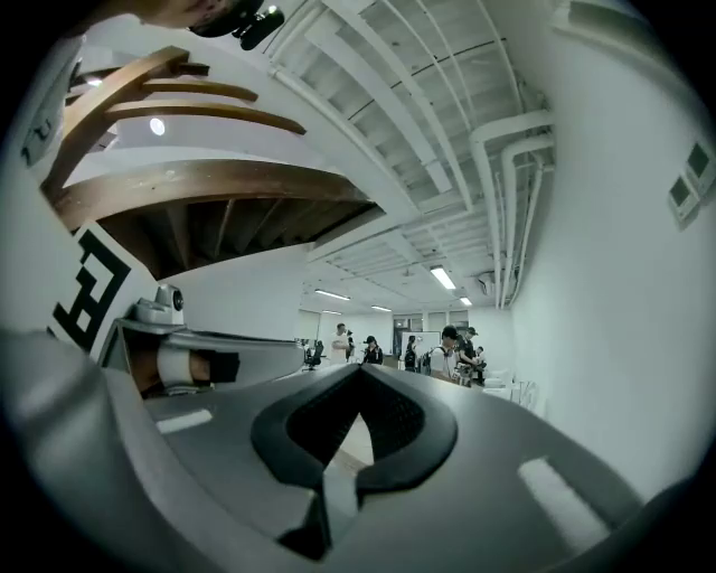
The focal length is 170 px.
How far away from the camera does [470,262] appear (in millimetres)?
2358

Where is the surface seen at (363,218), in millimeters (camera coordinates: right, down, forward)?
(7, -675, 1689)

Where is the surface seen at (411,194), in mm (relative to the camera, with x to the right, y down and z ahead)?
(446, -820, 1411)

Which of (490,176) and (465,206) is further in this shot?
(465,206)

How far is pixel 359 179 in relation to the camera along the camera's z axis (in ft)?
3.678

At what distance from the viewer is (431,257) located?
2409 millimetres

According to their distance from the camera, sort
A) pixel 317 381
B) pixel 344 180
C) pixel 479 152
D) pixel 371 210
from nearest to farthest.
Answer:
pixel 317 381, pixel 479 152, pixel 344 180, pixel 371 210

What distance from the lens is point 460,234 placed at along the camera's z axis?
5.975 ft

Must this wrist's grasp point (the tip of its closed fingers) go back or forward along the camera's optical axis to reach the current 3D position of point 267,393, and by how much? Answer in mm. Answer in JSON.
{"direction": "back", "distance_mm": 49}

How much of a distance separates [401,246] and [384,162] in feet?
3.566

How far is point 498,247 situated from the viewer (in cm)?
147.0

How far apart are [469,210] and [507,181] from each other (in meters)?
0.376

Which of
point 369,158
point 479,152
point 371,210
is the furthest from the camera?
point 371,210

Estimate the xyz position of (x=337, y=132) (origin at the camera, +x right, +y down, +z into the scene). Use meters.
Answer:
(-0.146, -0.883, 0.788)

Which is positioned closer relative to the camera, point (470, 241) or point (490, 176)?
point (490, 176)

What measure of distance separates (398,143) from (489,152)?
2.072 ft

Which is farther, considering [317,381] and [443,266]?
[443,266]

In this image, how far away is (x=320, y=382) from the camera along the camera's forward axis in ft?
0.247

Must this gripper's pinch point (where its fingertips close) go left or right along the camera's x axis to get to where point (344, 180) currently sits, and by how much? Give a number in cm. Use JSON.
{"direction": "left", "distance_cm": 12.9}

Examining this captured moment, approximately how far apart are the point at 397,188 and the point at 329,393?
1.357 metres

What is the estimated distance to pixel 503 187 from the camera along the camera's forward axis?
2.876 feet

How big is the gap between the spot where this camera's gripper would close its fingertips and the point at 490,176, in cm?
126.6

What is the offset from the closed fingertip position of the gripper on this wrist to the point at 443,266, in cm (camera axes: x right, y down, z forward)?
(115.4, -29.0, 214.1)

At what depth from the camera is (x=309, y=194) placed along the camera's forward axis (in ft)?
2.922

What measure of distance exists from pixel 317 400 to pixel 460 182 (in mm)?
1305

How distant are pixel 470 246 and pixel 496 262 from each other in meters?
0.404

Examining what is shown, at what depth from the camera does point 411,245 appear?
2202mm
